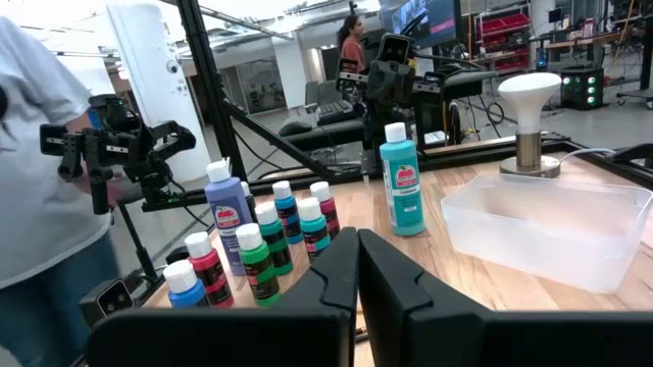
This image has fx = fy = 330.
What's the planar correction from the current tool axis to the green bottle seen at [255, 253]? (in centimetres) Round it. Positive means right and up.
(-9, -15)
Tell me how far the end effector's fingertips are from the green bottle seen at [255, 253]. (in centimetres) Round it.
29
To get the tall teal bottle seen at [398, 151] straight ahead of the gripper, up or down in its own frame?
down
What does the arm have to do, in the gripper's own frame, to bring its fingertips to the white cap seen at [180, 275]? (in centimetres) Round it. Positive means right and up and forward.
(-15, -14, 17)
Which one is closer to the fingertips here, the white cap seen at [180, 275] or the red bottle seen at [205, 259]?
white cap
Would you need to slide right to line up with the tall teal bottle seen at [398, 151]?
Yep
